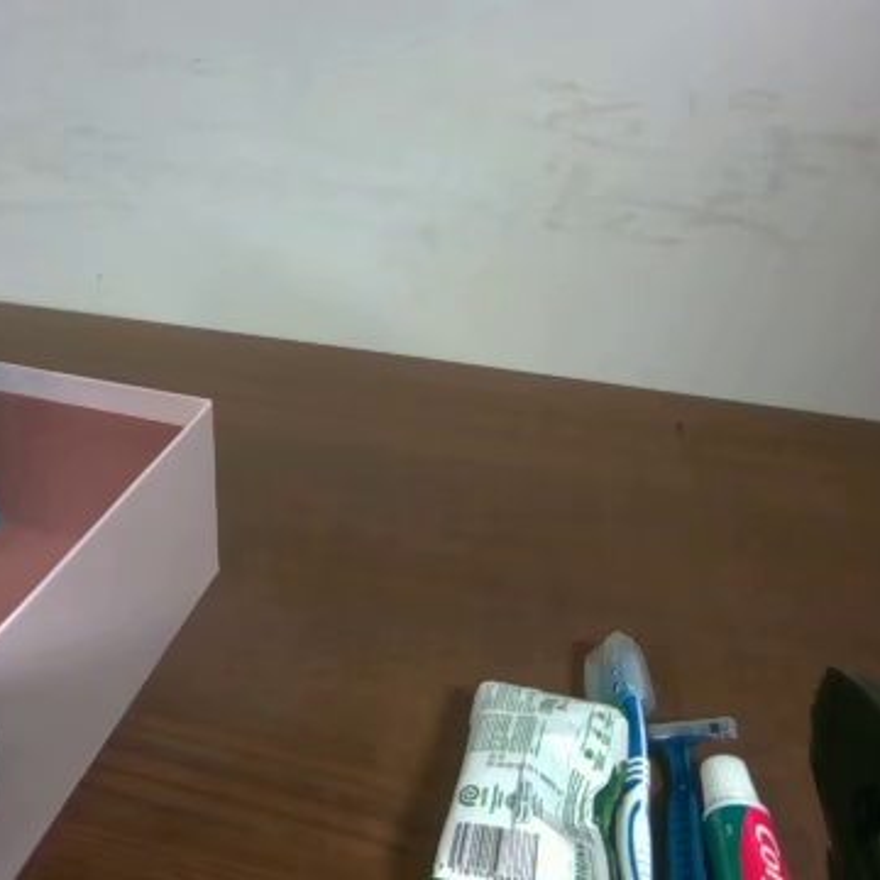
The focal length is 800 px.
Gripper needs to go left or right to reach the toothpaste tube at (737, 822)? right
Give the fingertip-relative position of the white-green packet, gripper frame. right 51 mm / down 133 mm / forward 106 mm
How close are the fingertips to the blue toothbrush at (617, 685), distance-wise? about 248 mm
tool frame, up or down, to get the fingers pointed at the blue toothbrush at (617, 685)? down
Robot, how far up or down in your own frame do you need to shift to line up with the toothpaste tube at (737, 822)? down 149 mm
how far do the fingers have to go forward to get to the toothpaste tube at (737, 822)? about 110 mm
